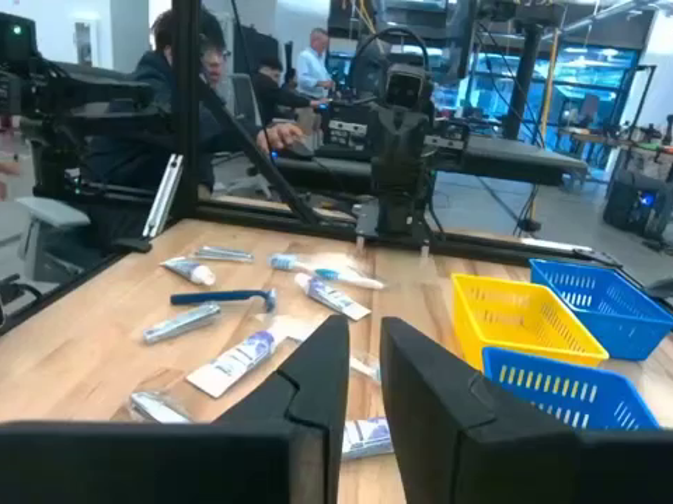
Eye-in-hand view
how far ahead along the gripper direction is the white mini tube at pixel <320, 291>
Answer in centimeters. 39.8 cm
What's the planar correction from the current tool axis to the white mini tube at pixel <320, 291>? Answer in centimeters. left: 2.2 cm, down: 17.7 cm
